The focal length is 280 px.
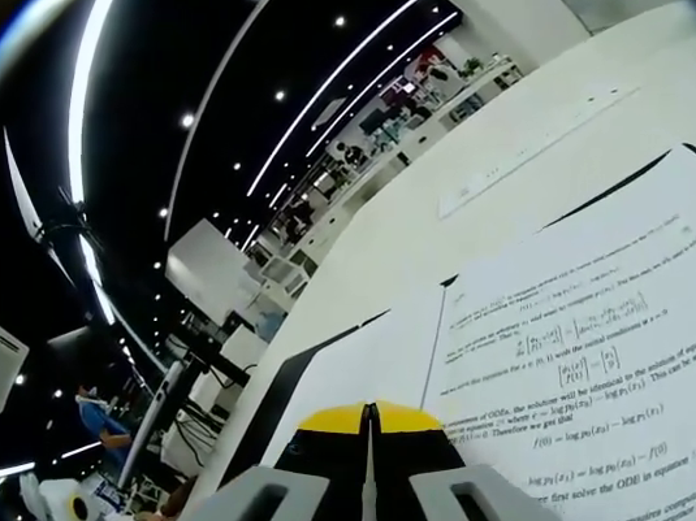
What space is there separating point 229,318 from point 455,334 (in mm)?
4685

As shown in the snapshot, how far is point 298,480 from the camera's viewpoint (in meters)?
0.050

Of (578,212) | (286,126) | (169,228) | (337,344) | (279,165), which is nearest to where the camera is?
(578,212)

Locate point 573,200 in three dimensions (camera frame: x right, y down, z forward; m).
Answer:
(0.142, -0.043, 0.129)

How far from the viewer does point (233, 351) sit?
5.880 ft

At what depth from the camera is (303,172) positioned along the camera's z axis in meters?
5.678

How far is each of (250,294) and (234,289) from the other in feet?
1.013

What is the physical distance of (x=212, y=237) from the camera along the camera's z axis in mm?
4598

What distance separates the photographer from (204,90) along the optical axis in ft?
7.417

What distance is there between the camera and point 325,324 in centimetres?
35.4

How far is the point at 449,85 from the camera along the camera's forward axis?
333.4 centimetres

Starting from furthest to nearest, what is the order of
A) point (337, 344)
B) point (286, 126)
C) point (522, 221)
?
1. point (286, 126)
2. point (337, 344)
3. point (522, 221)

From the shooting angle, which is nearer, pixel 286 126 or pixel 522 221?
pixel 522 221

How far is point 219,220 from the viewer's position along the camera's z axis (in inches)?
205.95

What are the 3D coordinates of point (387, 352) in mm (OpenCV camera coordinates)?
(26, 63, 179)

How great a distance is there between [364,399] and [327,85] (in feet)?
17.586

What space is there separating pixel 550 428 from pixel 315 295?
0.501m

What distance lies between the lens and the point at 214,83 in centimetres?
216.6

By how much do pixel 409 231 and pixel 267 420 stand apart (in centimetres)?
29.4

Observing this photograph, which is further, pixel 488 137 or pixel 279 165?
pixel 279 165

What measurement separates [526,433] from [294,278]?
10.692 feet

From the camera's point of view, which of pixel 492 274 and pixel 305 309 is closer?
pixel 492 274

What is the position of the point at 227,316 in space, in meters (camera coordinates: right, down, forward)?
(-2.045, 0.898, 4.247)
